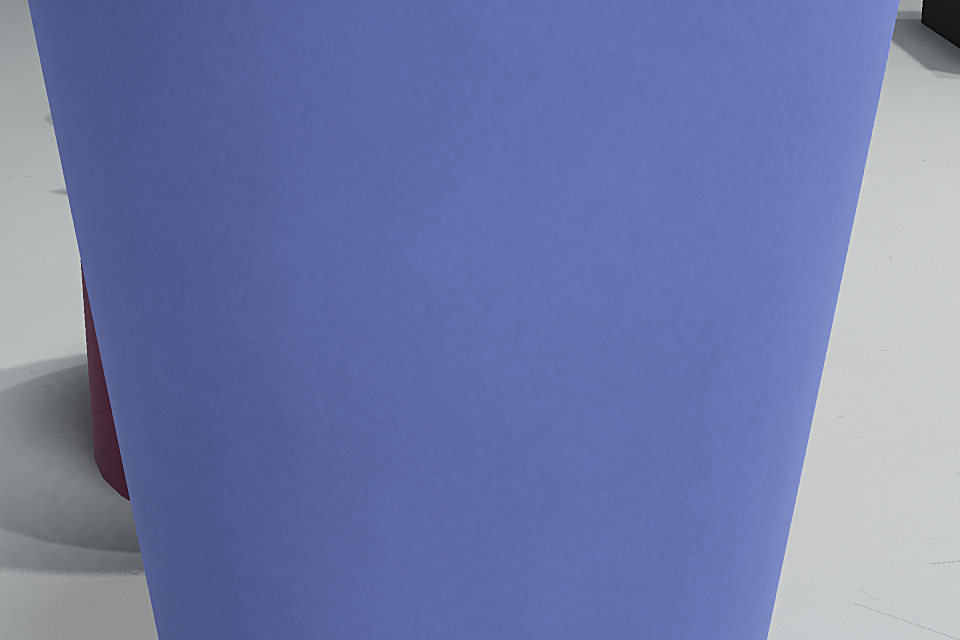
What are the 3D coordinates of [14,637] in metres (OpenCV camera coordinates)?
(-0.070, 0.048, 0.245)

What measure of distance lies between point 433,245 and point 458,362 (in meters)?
0.011

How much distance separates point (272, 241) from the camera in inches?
5.50

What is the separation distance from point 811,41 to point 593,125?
23 millimetres

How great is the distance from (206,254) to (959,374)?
258 mm

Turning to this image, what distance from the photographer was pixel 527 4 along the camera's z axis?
128 mm

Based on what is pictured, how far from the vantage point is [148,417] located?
0.522 ft

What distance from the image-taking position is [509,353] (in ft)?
0.462

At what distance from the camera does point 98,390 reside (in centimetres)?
29.9

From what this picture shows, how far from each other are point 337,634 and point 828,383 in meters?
0.223

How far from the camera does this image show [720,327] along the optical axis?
0.148 metres

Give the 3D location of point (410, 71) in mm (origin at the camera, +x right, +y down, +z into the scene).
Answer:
(-6, -20, 131)

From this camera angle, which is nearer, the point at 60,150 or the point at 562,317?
the point at 562,317

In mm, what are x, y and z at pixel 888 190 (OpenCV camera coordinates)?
(138, -44, 548)

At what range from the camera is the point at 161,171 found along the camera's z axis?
143mm

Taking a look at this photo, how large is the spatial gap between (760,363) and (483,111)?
0.040m

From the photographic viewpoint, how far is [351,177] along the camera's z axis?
0.443 ft

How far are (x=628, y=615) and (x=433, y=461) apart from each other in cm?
2.7

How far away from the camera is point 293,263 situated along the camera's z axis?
14.0 centimetres
